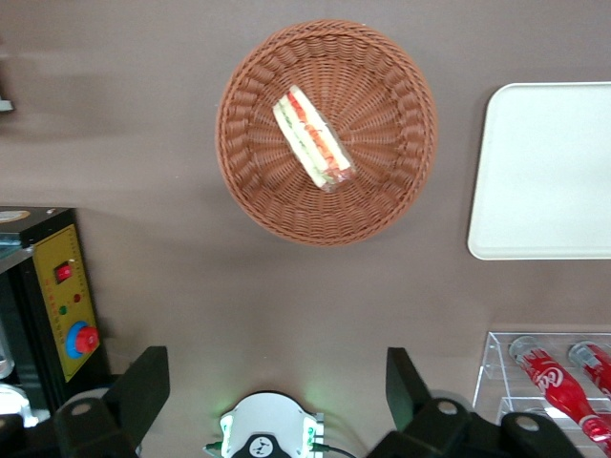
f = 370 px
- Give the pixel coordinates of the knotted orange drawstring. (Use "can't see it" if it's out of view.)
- can't see it
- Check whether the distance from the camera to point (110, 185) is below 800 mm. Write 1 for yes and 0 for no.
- 1
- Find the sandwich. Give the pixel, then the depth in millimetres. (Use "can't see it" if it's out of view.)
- (313, 138), 450 mm
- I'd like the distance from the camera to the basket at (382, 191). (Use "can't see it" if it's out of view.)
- approximately 550 mm
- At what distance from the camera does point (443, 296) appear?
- approximately 636 mm
